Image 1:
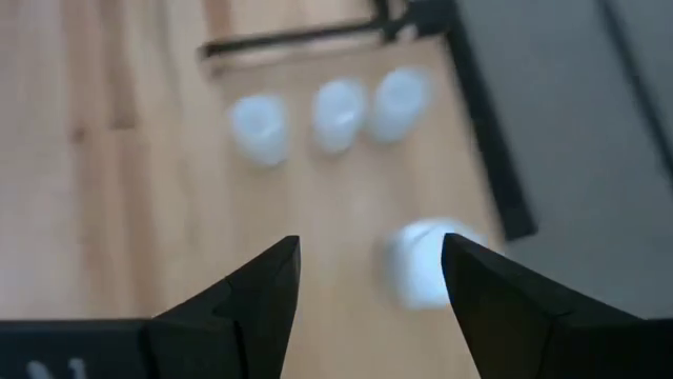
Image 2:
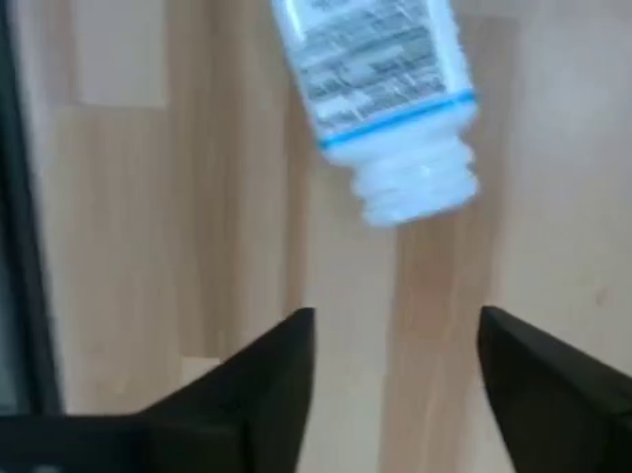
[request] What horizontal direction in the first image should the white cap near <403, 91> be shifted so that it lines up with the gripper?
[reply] Left.
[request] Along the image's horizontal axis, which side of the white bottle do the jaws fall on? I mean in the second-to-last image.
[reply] Right.
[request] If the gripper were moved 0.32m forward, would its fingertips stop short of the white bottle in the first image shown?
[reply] No.
